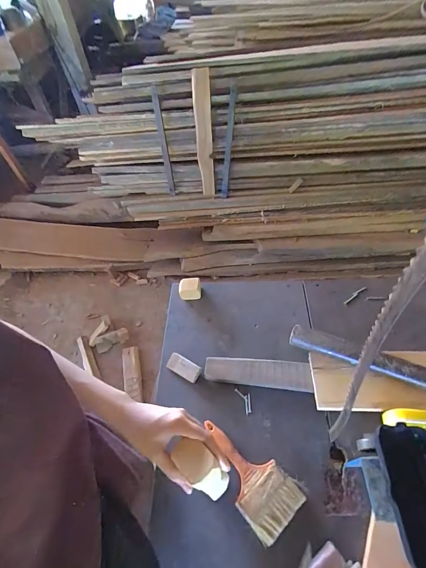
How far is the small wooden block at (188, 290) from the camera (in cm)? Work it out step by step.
Edge pixels: (190, 277), (190, 300)
Actual size parallel to the image plane ~ 5.4 cm
Size in pixels = 300 - 277 = 23 px
Focal length ~ 300 px
Distance = focal length * actual size / size in pixels = 300 * 5.4 / 23 = 70.4 cm
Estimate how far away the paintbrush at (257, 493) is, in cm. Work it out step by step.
Edge pixels: (206, 421), (284, 530)
Actual size parallel to the image plane ~ 22.5 cm
Size in pixels = sqrt((284 - 206)**2 + (530 - 421)**2) = 134 px
Distance = focal length * actual size / size in pixels = 300 * 22.5 / 134 = 50.4 cm
